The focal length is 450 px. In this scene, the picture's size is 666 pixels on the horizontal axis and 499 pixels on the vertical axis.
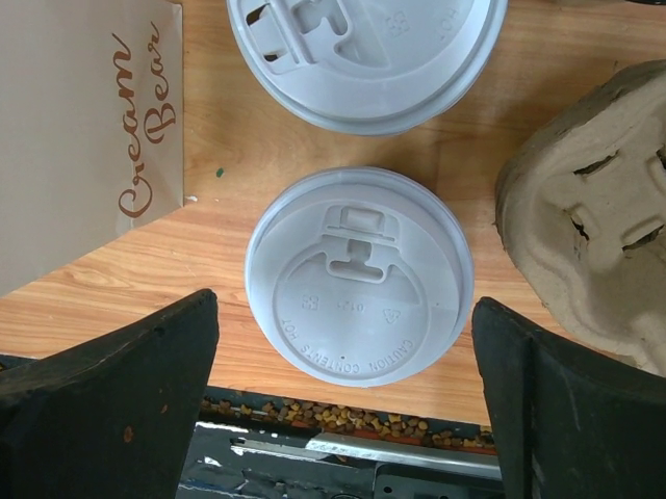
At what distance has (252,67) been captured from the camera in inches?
5.80

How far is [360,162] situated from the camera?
0.250 m

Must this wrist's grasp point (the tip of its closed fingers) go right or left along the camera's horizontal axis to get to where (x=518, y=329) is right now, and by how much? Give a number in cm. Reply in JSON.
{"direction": "right", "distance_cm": 4.0}

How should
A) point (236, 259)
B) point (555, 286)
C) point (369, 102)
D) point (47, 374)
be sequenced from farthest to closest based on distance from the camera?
1. point (236, 259)
2. point (555, 286)
3. point (369, 102)
4. point (47, 374)

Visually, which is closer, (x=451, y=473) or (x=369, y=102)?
(x=369, y=102)

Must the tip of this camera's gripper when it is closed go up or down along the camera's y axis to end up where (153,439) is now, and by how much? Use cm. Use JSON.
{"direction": "down", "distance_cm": 2.7}

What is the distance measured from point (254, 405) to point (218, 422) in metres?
0.029

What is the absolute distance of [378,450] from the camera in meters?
0.320

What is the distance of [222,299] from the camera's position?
299 millimetres

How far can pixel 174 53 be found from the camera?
24.3cm

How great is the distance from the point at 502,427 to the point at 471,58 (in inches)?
4.24

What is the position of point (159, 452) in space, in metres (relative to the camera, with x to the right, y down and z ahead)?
(-0.042, 0.049, 0.110)

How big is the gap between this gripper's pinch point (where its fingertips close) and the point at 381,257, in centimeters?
2.1

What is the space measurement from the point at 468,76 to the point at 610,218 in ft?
0.384

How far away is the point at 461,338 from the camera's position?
0.902ft

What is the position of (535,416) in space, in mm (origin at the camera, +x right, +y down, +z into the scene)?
(42, 35, 90)

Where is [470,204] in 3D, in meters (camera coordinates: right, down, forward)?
(0.078, -0.025, 0.246)

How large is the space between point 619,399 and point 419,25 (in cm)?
11.4

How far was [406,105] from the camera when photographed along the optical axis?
137 millimetres

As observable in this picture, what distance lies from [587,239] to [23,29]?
9.49 inches

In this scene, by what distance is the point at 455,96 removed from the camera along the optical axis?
5.57 inches

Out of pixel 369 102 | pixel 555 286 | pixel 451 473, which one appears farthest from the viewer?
pixel 451 473

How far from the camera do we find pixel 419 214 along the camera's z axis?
150 millimetres

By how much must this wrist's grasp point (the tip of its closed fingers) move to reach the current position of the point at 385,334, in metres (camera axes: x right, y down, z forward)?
(0.016, 0.015, 0.018)

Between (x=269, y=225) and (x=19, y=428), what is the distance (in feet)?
0.350

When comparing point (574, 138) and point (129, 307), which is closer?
point (574, 138)

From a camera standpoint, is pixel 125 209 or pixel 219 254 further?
pixel 219 254
